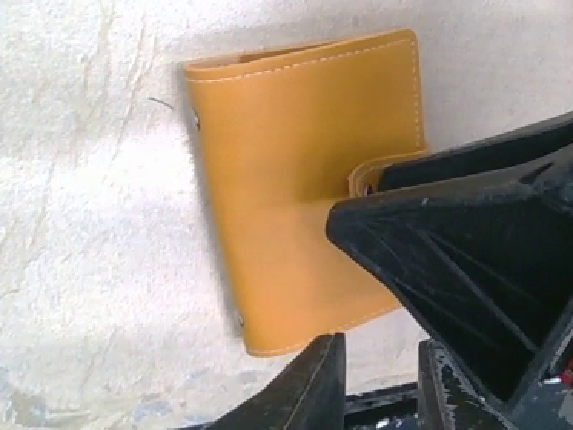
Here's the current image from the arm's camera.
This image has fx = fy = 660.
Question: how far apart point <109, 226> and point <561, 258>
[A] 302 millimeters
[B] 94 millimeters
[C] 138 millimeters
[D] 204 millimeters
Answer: C

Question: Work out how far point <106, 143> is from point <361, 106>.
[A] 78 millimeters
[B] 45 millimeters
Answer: A

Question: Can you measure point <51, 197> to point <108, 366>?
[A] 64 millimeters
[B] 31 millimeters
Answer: A

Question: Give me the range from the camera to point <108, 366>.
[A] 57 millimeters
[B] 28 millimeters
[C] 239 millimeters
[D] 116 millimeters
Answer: C

